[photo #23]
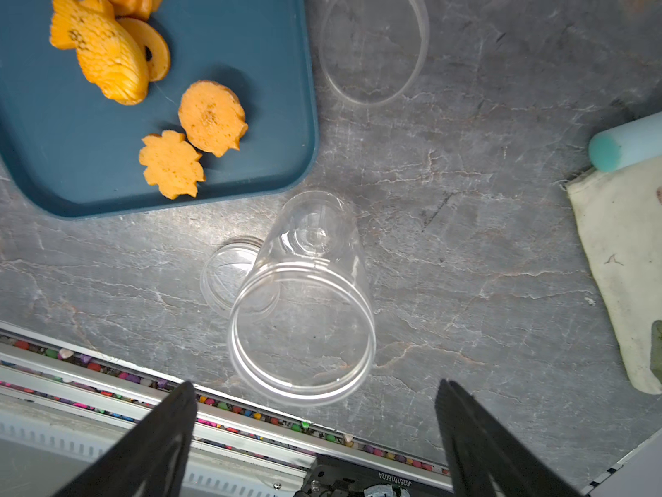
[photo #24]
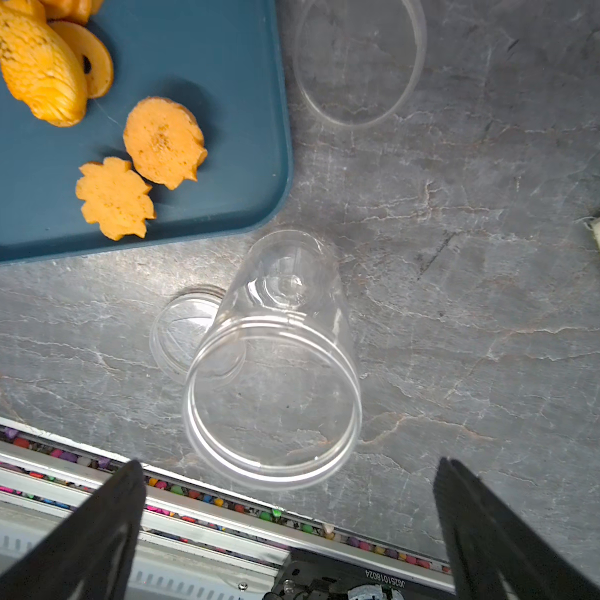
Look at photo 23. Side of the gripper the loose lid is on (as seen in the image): left
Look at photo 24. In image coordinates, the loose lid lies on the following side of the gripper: left.
